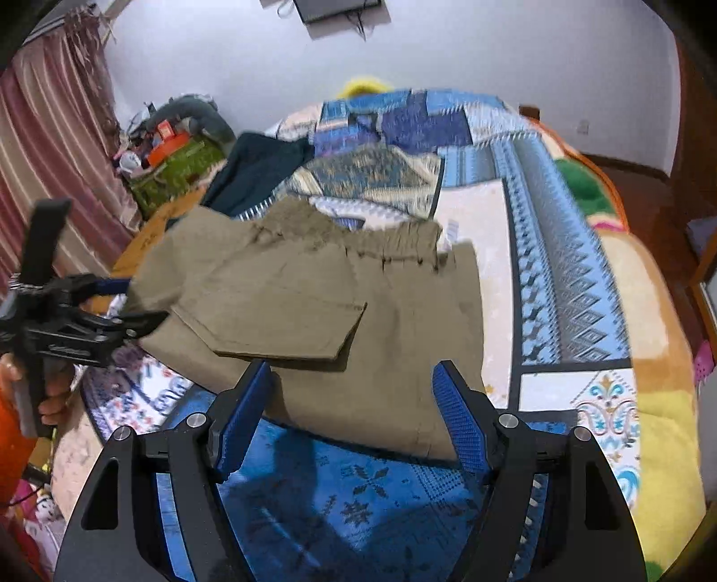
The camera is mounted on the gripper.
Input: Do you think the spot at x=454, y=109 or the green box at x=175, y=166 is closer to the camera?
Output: spot at x=454, y=109
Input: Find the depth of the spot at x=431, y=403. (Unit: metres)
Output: 0.12
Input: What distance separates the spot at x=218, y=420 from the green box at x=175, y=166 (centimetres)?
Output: 166
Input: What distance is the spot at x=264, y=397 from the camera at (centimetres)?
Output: 10
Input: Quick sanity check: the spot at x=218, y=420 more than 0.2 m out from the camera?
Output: no
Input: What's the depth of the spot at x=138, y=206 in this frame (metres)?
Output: 1.41
